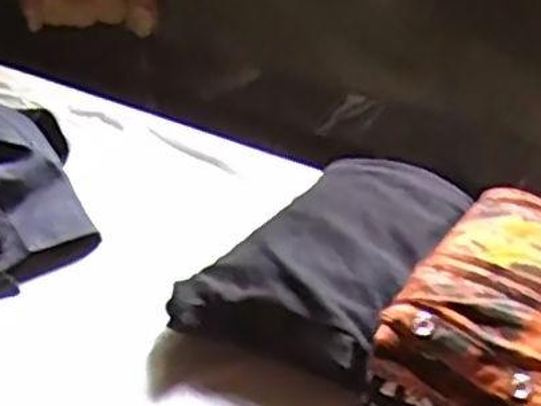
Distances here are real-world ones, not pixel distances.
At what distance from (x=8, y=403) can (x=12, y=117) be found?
34.8 centimetres

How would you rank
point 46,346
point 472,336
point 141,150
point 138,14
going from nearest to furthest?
1. point 472,336
2. point 46,346
3. point 141,150
4. point 138,14

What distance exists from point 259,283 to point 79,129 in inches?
18.28

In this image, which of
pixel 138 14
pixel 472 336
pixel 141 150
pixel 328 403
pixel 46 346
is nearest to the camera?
pixel 472 336

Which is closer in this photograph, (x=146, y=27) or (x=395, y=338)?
(x=395, y=338)

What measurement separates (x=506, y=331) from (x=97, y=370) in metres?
0.311

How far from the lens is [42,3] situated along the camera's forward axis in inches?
93.89

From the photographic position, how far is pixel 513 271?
23.93 inches

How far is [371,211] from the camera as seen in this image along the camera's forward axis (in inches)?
28.15

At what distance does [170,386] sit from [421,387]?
19.0 cm

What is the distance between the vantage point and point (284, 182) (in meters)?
0.905

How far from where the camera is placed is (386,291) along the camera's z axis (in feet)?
2.088

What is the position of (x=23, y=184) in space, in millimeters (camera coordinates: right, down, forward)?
(-235, -18, 781)

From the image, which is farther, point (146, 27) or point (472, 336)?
point (146, 27)

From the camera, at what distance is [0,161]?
807 millimetres

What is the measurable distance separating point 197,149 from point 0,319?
34.1 centimetres

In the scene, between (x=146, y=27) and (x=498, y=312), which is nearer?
(x=498, y=312)

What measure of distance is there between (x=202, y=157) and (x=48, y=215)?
0.751ft

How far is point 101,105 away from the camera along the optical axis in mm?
1062

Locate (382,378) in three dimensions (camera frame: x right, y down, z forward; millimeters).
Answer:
(76, 119, 559)

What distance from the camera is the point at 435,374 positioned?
1.769 ft

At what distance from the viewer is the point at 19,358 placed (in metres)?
0.662

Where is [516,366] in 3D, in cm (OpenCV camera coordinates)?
(15.7, 10.5, 53.1)
